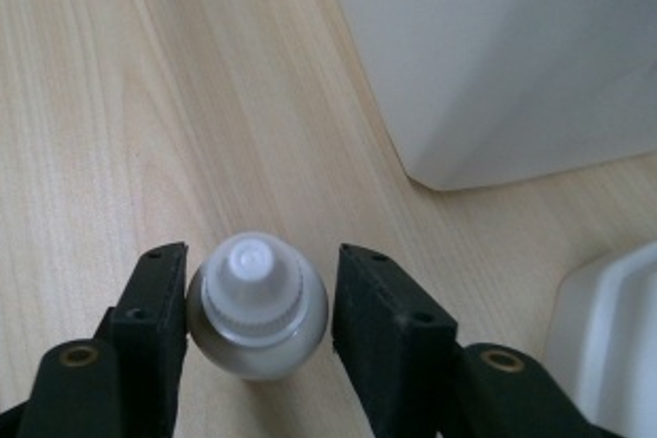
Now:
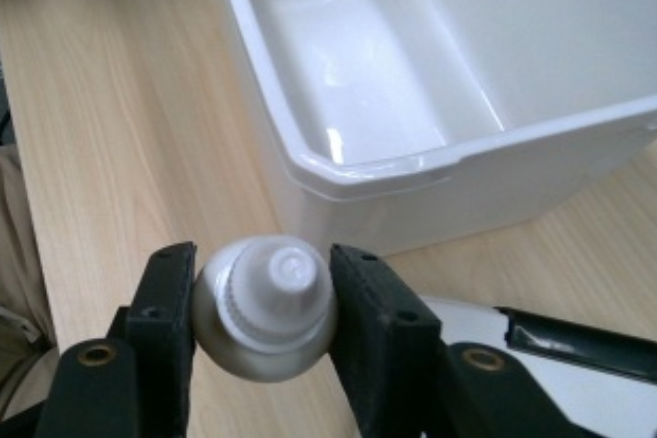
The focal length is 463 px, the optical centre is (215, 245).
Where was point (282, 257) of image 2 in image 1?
moved
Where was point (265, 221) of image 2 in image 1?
[347, 107]
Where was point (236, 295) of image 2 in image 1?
moved
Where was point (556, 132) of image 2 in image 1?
out of view
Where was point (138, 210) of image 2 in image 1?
[131, 87]
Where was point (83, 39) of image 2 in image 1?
out of view
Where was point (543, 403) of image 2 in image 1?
on the gripper
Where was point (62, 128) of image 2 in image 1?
out of view
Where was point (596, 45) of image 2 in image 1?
out of view
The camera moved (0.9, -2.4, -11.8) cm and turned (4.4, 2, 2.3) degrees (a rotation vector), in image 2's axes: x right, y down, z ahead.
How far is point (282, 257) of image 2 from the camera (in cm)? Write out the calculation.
Same point in image 1: it moved, so can't triangulate
Estimated depth ≈ 8.3 cm
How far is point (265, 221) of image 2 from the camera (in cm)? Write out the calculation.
Same point in image 1: (347, 107)
Lens distortion: small
Without the rotation = (347, 107) rotated by (-4.4, -2, -2.3) degrees = (323, 141)
Shift in y = 141 - 221 = -80 px
Pixels from centre = 141 - 245 = -104 px
Depth = (focal length · move down - pixels from centre · move ahead) / shift = (463 · (-2.4) - (-104) · (-11.8)) / (-80) = (-1111.2 - 1227.2) / (-80) = -2338.4 / (-80) = 29.2 cm
